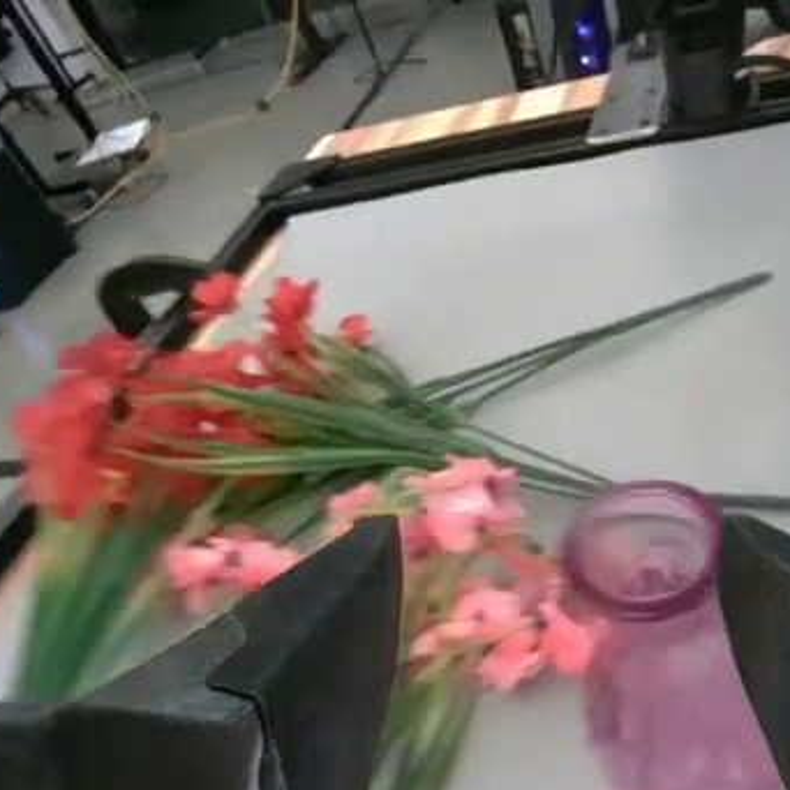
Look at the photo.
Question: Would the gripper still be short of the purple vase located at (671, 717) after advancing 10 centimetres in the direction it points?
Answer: no

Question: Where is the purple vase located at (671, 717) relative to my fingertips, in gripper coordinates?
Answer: right 3.5 centimetres, down 7.8 centimetres and forward 5.4 centimetres

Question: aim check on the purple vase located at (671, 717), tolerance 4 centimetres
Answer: no

